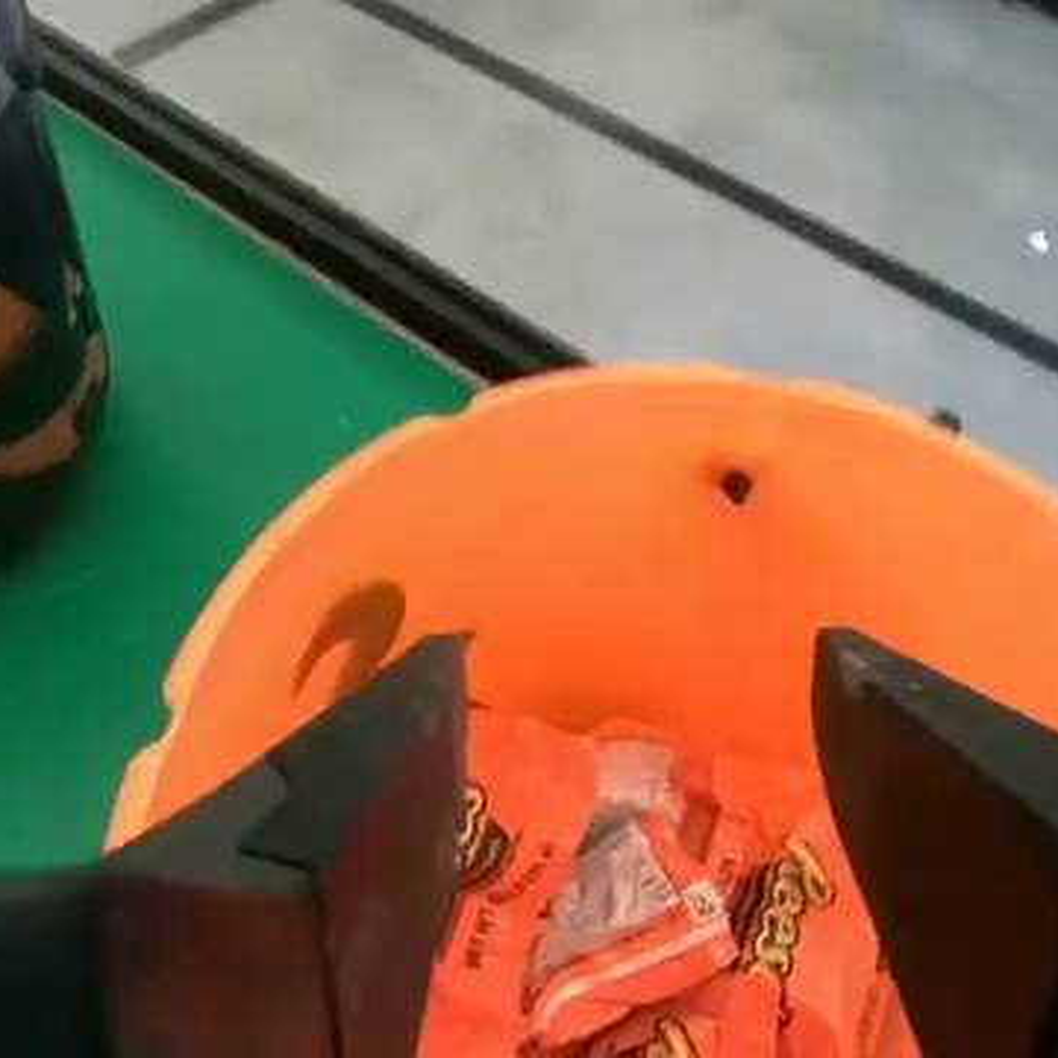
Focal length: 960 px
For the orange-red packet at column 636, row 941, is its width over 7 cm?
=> No.
